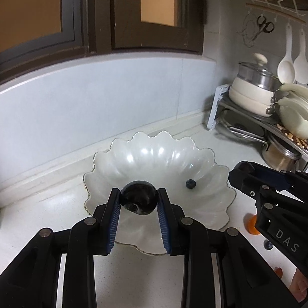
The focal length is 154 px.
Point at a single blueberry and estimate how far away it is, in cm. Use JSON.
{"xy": [190, 184], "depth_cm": 31.0}
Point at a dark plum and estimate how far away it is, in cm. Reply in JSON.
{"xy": [138, 198], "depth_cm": 10.8}
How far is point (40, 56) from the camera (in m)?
0.265
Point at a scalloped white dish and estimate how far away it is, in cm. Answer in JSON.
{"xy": [157, 158], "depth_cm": 37.0}
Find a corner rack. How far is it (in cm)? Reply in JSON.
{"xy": [265, 123], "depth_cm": 32.2}
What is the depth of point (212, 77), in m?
0.450
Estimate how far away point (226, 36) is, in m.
0.356
